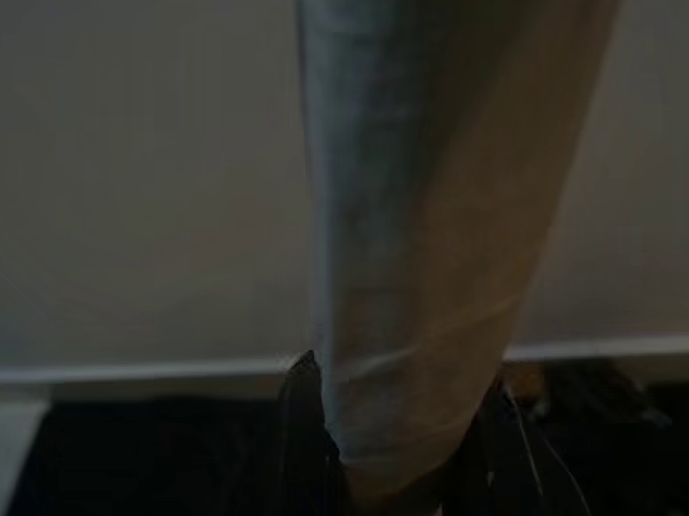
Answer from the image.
**Question:** How far away does pixel 354,513 sit from the point where this was shot?
**Answer:** 7.6cm

**Question:** depth of pixel 426,407
**Answer:** 6.3cm

**Question:** Could you estimate how far pixel 427,410 is from the camera?
**Answer:** 6.4cm

**Question:** Need depth of pixel 275,449 from the camera.
**Answer:** 6.9cm

**Question:** Need depth of pixel 503,430 from the camera.
**Answer:** 7.1cm

**Question:** From pixel 426,407, how far is pixel 304,372?
**Answer:** 2.1cm

**Question:** Range to pixel 304,372?
**Answer:** 7.9cm

**Question:** Measure pixel 354,513 to pixel 503,430, straight line.
**Answer:** 2.2cm

